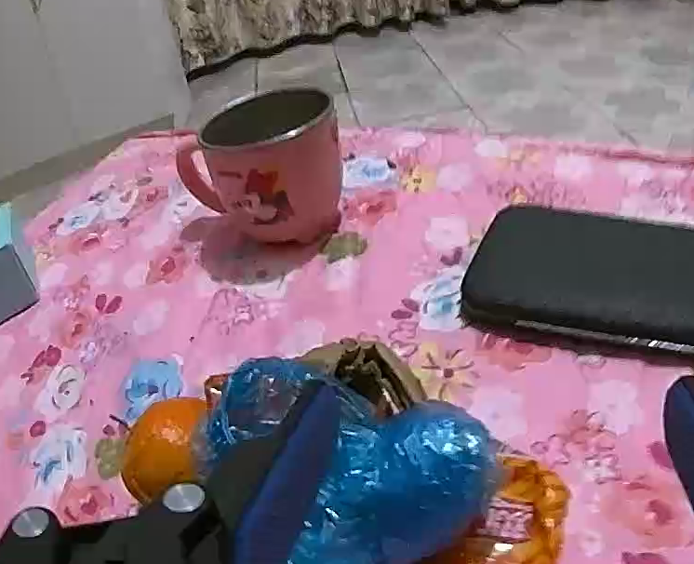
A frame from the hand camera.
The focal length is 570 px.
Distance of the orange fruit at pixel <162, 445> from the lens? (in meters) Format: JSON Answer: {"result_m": 0.185}
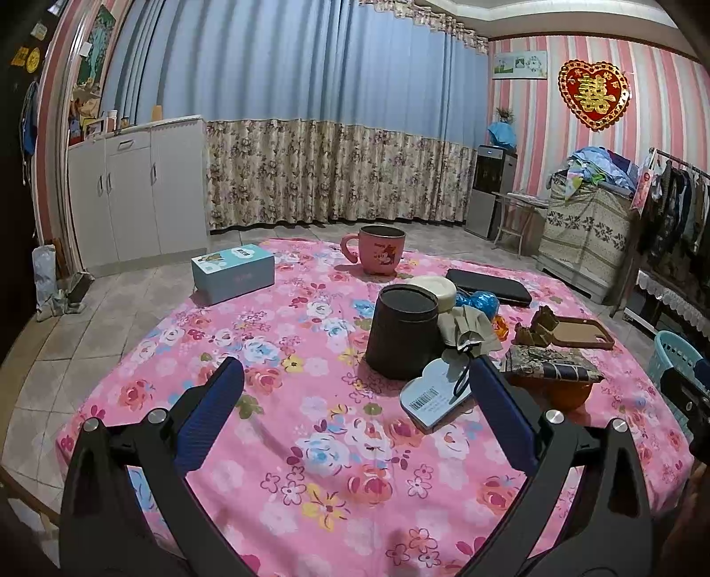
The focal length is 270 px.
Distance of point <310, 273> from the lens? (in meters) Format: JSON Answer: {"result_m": 0.448}
